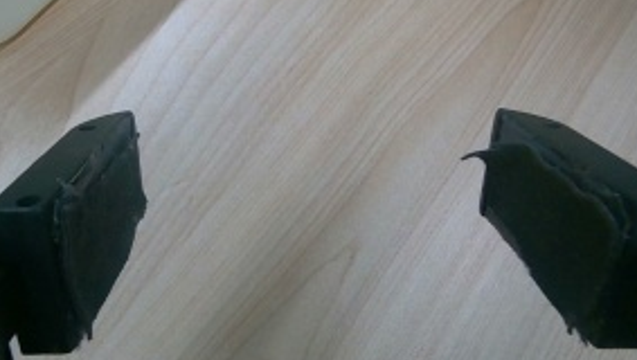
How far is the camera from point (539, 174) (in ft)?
0.296

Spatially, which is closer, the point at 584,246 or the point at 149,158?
the point at 584,246

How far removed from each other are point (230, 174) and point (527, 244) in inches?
4.36

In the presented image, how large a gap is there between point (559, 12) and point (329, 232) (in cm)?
14.2

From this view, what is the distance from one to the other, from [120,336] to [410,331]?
0.098 metres

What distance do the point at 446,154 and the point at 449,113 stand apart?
1.7 cm

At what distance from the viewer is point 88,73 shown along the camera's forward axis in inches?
7.17

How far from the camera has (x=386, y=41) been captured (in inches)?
7.98

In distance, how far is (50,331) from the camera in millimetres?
73

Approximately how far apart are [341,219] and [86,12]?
0.132 meters

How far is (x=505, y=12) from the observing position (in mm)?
214

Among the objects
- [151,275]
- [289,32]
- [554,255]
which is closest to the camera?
[554,255]

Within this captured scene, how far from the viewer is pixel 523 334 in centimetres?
17.8

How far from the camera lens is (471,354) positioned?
17.4 centimetres

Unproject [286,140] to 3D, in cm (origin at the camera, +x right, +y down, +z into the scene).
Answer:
(-1.2, -1.5, 18.6)

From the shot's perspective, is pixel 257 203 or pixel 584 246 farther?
pixel 257 203

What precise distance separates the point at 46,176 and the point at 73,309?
21 millimetres

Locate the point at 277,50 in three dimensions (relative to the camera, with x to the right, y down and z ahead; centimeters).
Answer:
(-1.7, -5.3, 19.5)

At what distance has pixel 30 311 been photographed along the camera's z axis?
0.236 feet

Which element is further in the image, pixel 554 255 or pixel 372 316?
pixel 372 316

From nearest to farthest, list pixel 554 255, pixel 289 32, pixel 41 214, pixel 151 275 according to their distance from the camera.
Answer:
pixel 41 214 → pixel 554 255 → pixel 151 275 → pixel 289 32

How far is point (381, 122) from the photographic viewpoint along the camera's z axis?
193 millimetres

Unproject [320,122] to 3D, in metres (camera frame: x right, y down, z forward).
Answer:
(0.000, -0.022, 0.189)
